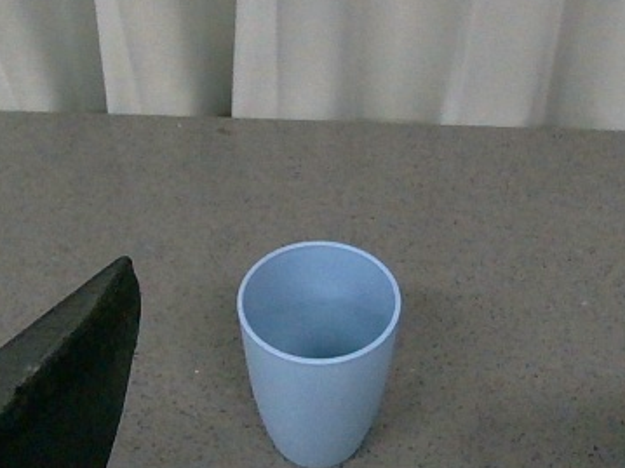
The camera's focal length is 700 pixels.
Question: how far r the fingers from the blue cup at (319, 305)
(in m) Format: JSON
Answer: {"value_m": 0.290}

